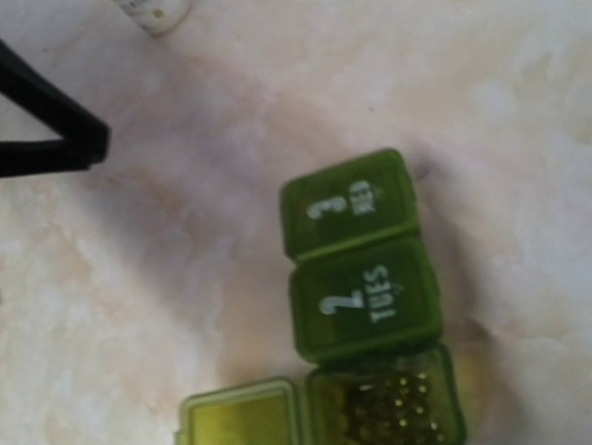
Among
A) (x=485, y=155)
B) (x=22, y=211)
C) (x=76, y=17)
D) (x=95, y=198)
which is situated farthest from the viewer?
(x=76, y=17)

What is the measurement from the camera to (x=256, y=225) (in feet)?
0.648

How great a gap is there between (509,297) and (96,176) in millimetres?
201

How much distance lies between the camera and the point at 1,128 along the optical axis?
1.085ft

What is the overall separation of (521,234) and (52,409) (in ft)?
0.642

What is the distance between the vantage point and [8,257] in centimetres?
26.5

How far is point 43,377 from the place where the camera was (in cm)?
21.7

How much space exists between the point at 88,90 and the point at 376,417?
25.0 cm

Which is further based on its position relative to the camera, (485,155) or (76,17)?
(76,17)

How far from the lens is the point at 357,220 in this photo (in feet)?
0.491

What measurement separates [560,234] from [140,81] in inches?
8.60

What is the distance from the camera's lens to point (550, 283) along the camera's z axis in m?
0.142

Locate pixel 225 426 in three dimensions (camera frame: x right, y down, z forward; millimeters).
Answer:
(-20, 59, 148)

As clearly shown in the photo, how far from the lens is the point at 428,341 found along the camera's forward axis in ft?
0.431

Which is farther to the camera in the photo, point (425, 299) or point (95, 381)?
point (95, 381)

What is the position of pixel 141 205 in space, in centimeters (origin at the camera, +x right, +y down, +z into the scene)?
(-6.9, -0.8, 23.1)

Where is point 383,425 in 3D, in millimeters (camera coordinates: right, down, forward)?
(23, 53, 133)

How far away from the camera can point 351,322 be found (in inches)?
5.44

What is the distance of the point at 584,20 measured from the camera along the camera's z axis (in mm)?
170

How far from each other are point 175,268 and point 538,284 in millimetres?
133

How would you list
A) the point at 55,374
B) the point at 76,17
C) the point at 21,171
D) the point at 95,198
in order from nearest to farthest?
the point at 21,171
the point at 55,374
the point at 95,198
the point at 76,17

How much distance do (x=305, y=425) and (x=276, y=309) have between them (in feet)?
0.162

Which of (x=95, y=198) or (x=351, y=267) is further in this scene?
(x=95, y=198)
